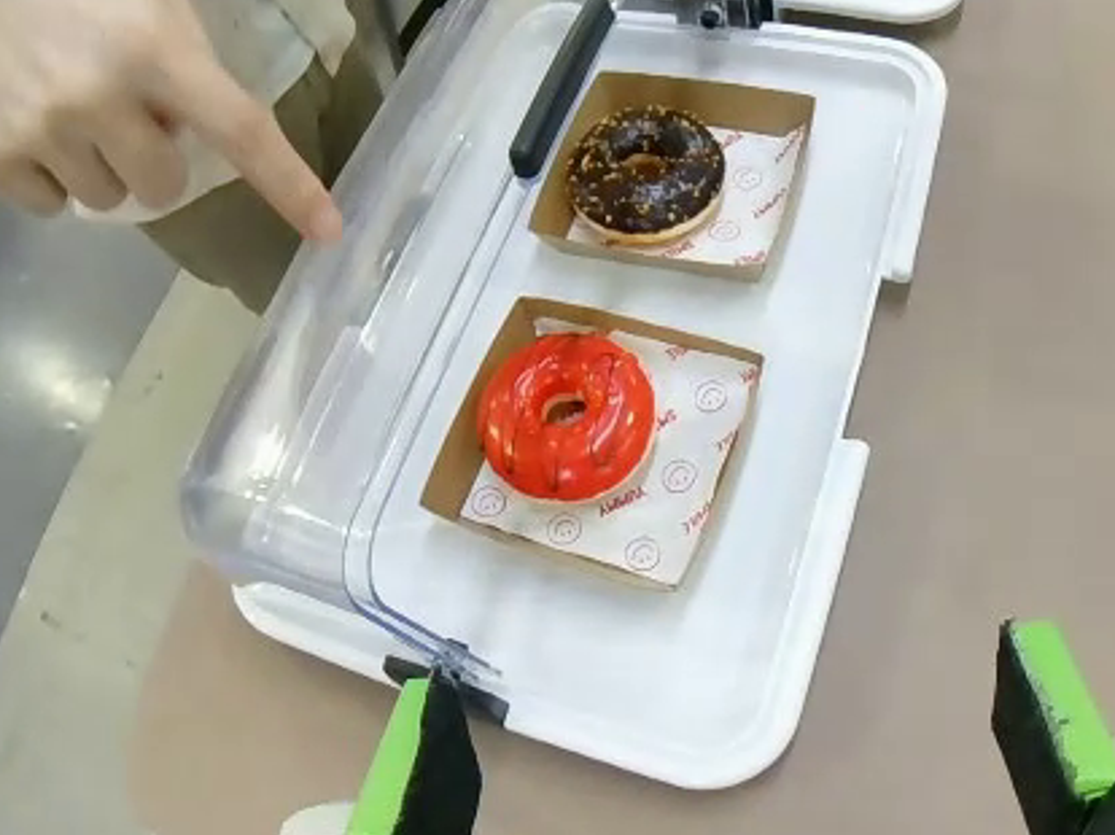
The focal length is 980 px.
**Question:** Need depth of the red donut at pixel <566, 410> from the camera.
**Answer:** Somewhere near 50.7 cm.

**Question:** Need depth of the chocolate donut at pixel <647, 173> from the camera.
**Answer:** Somewhere near 55.6 cm.

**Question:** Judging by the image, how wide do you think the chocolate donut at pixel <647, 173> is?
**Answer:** 9.0 cm wide.

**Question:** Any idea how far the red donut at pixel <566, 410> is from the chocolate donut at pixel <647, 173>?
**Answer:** I get 15.0 cm.

